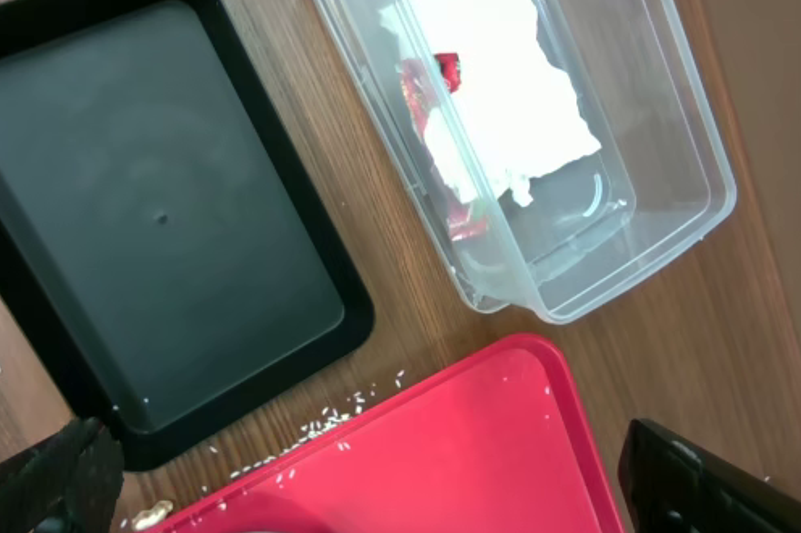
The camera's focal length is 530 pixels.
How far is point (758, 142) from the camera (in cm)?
52.4
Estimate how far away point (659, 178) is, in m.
0.417
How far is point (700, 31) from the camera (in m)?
0.497
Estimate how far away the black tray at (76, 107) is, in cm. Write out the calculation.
True size ≈ 28.9 cm
Opposite edges: (19, 0), (259, 402)
Apparent size = √((259 − 19)² + (402 − 0)²) = 468 px
Distance = focal length × true size / apparent size = 530 × 28.9 / 468 = 32.7 cm
